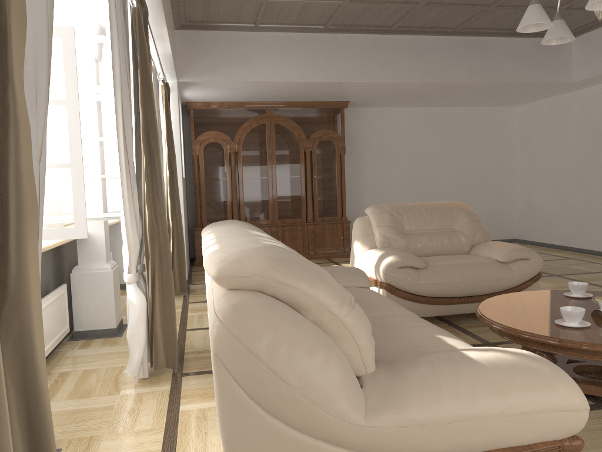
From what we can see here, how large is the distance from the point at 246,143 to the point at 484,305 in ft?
17.0

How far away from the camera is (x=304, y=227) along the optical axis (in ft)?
25.0

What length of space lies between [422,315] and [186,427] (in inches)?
81.6

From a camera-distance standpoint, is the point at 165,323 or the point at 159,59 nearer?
the point at 165,323

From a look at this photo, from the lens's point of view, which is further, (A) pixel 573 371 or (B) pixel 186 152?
(B) pixel 186 152

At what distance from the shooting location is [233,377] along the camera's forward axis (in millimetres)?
1302

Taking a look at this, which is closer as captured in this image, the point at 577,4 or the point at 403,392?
the point at 403,392

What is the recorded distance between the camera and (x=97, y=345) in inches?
146

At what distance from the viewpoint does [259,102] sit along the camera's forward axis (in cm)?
738

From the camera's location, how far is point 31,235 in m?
0.89

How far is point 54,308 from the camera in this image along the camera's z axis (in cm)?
342

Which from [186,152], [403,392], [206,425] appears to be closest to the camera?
[403,392]

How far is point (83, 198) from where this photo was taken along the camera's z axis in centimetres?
229

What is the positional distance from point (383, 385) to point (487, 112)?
323 inches

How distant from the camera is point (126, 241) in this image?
2872 millimetres

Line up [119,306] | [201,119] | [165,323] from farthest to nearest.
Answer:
1. [201,119]
2. [119,306]
3. [165,323]

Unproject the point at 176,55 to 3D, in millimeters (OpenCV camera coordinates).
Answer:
(-1389, -1898, 5795)

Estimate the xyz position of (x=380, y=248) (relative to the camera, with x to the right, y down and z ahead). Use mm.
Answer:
(630, 180, 4156)

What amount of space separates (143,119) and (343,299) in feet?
6.40

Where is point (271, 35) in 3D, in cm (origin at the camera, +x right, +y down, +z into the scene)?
(-34, -219, 598)

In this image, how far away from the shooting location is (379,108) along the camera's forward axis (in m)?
8.36

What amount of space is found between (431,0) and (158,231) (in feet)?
12.7

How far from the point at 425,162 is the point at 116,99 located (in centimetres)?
676
